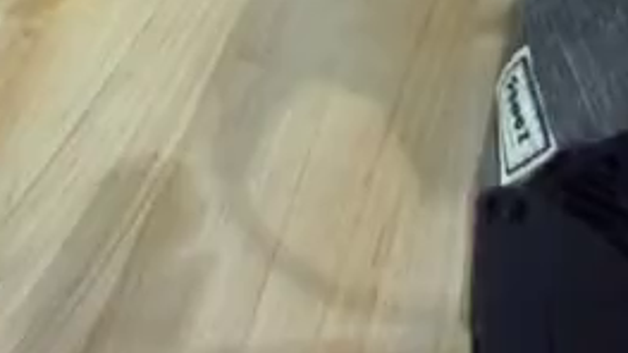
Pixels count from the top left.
camera proximity the spot at pixel column 154, row 299 vs the spot at pixel column 25, row 15 ... the spot at pixel column 154, row 299
distance between the spot at pixel column 359, row 275 and the spot at pixel column 431, row 194 ... 0.036 m
depth reading for the spot at pixel column 359, row 275 ... 0.272 m
measured depth of the spot at pixel column 292, row 249 ... 0.282 m
viewer distance to the spot at pixel column 292, row 32 ... 0.334 m
viewer distance to the spot at pixel column 416, row 258 ... 0.272 m
the spot at pixel column 292, row 249 ↔ the spot at pixel column 154, row 299 distance ... 0.043 m
